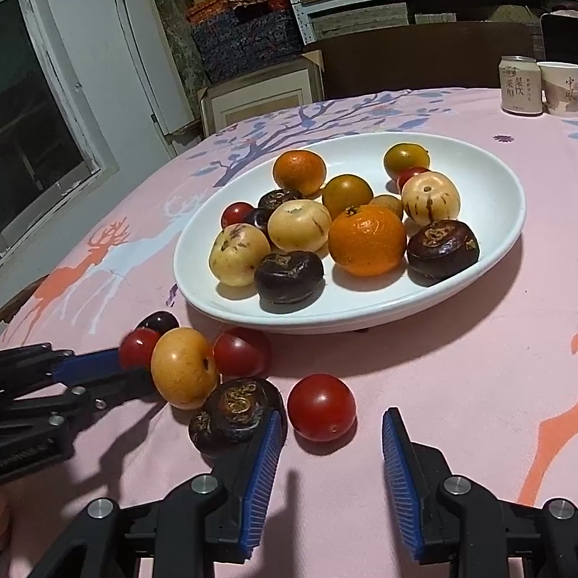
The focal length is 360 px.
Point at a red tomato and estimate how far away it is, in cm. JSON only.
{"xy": [322, 405], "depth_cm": 14.4}
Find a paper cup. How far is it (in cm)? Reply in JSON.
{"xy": [559, 77], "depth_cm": 33.6}
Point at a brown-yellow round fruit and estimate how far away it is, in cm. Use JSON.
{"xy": [184, 371], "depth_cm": 16.9}
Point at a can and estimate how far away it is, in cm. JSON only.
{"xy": [521, 74], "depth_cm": 35.6}
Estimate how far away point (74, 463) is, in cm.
17.5
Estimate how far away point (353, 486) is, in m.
0.139
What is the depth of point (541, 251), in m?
0.206
